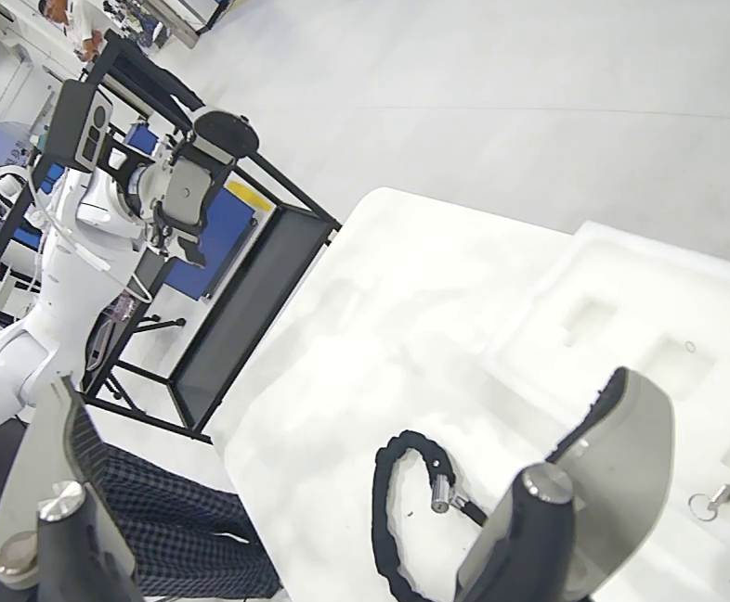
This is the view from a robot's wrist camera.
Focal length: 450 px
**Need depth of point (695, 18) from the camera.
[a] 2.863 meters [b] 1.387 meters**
b

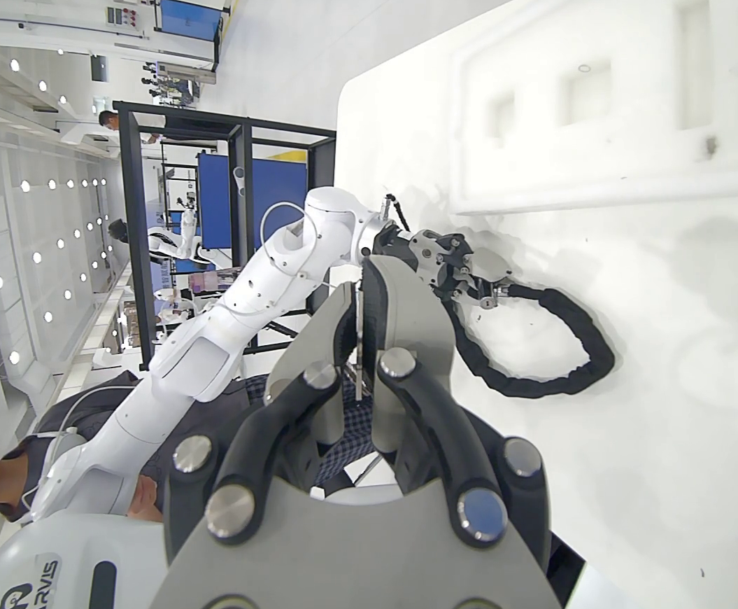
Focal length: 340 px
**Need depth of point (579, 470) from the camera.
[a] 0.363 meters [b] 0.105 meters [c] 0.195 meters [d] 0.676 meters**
a

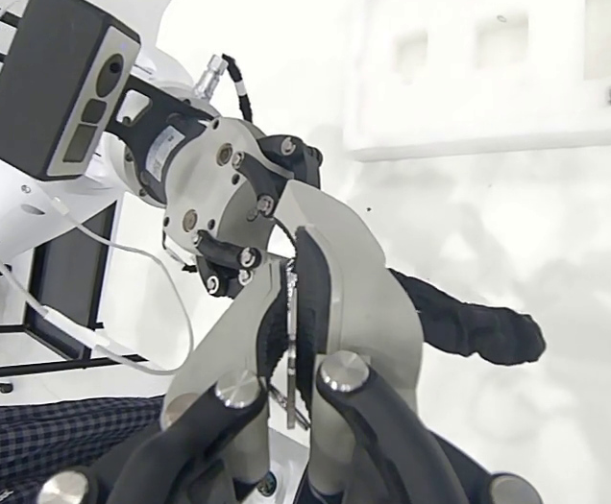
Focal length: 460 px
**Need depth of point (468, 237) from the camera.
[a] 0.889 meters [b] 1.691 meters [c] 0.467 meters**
c

